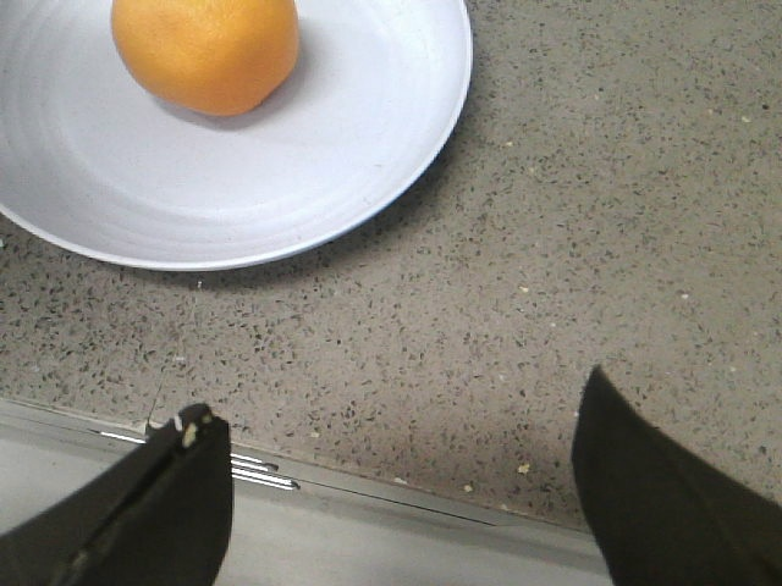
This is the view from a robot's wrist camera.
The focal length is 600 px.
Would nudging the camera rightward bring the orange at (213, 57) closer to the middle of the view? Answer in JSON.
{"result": "no"}
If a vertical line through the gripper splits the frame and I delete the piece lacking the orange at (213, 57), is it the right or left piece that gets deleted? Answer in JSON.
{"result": "right"}
